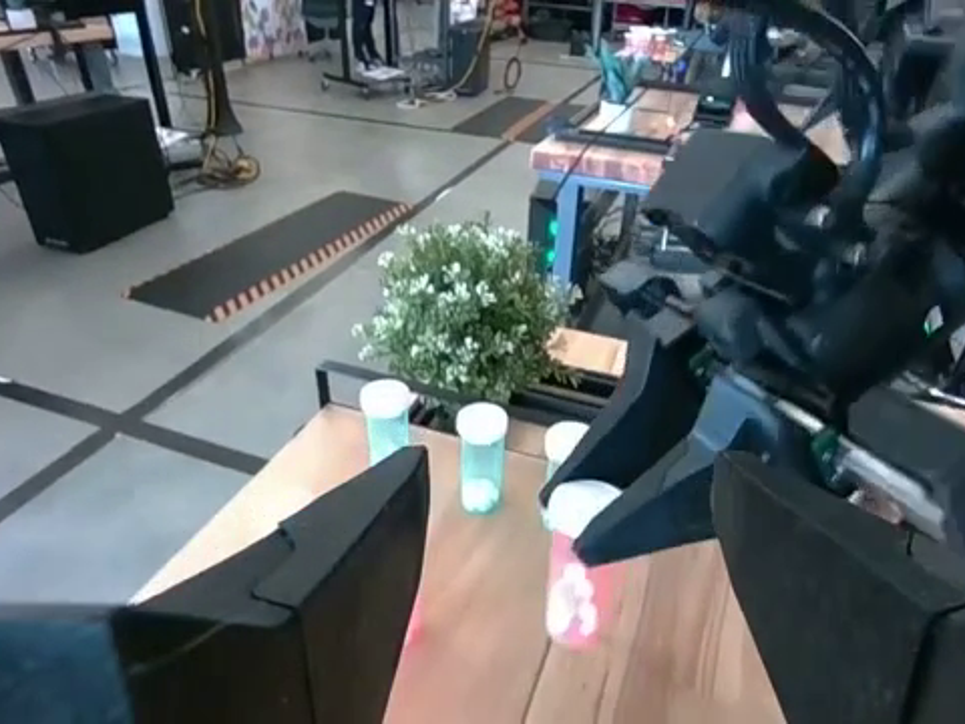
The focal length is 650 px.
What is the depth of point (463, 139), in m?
4.51
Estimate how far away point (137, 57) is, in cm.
385.7
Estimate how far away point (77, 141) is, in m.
2.68
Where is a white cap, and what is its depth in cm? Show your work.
Pixel: (483, 419)
Opposite edges: (457, 424), (507, 424)
Size in the image = 507 - 457 = 50 px
True size: about 2.7 cm
Distance = focal length * true size / size in the image = 650 * 2.7 / 50 = 35.1 cm
